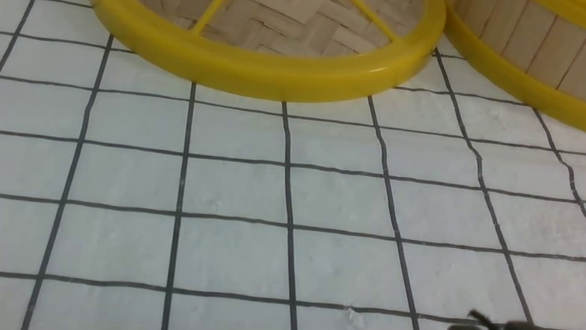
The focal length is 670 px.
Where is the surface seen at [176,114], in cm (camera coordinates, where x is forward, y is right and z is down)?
(31.6, -5.5, -2.4)

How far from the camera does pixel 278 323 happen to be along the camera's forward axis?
0.24 meters

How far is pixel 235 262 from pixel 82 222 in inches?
2.42

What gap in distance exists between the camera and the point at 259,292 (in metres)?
0.25

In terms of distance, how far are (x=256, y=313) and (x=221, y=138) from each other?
3.80 inches

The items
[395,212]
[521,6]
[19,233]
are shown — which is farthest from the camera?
[521,6]

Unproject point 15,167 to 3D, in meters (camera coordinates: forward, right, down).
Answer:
(0.268, -0.114, 0.001)

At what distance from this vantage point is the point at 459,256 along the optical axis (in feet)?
0.94

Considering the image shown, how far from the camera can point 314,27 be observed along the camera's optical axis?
0.36 m

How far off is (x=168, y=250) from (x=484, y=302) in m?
0.13

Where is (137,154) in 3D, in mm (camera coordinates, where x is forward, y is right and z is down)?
(290, -68, -5)

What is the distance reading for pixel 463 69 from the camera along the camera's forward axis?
0.40 metres

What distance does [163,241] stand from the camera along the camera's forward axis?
0.843 feet

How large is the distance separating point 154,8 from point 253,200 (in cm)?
12.6

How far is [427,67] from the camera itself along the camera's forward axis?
39.3 cm

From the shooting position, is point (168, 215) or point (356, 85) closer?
point (168, 215)

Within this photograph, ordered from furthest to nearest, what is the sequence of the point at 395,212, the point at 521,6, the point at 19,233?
the point at 521,6 > the point at 395,212 > the point at 19,233

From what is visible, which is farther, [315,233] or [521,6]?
[521,6]

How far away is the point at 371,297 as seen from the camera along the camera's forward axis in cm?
26.0

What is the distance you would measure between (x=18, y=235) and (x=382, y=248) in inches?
5.72

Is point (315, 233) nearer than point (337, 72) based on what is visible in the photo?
Yes

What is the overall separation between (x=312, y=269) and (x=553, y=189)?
0.458ft

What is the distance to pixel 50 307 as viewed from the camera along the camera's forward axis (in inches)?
8.81
